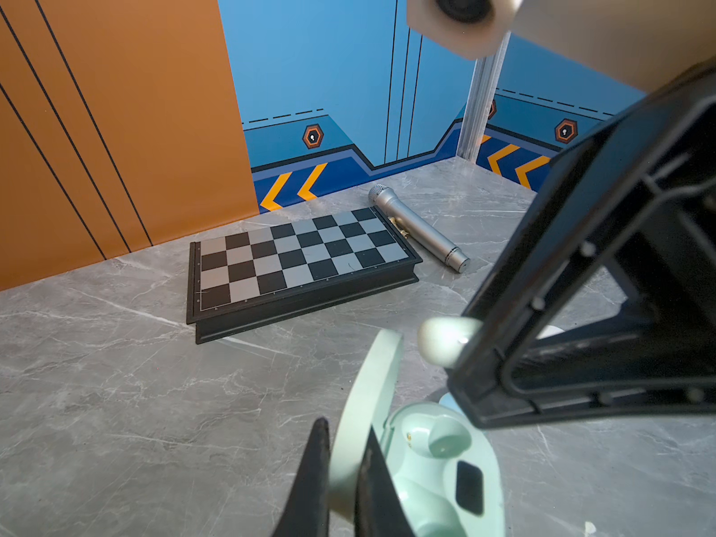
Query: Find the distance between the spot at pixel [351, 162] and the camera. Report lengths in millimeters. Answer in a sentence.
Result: The camera sees the spot at pixel [351, 162] at a depth of 680 mm.
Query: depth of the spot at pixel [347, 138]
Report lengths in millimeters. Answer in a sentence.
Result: The distance from the camera to the spot at pixel [347, 138] is 641 mm.
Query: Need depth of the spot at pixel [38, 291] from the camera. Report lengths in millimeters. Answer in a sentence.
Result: Relative to the camera, the spot at pixel [38, 291] sits at a depth of 421 mm.
